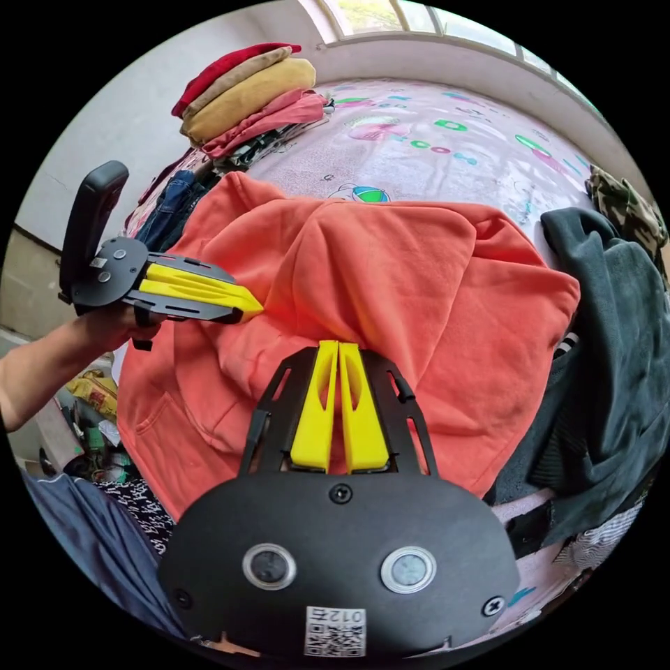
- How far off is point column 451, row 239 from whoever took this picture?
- 0.166 metres
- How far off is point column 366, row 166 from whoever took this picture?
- 0.298 metres
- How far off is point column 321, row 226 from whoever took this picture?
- 0.162 metres
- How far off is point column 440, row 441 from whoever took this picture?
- 0.154 metres
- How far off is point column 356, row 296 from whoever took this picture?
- 0.161 metres
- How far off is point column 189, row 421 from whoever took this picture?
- 0.248 metres
